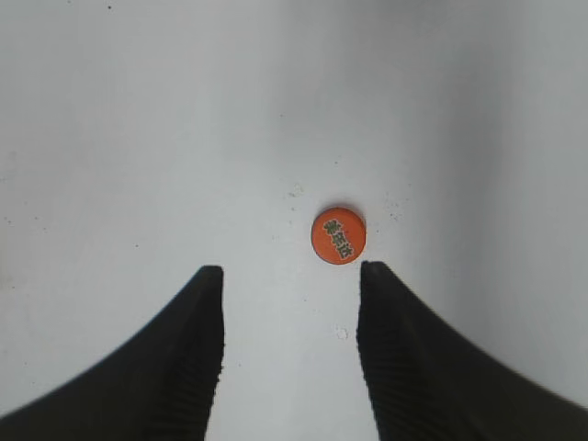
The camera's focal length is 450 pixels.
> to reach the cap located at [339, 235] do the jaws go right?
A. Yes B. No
A
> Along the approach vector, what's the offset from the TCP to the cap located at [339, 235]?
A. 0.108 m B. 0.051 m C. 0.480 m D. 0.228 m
A
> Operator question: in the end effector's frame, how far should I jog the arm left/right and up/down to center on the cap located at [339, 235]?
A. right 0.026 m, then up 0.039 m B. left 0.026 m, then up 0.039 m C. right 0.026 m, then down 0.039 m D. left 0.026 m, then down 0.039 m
C
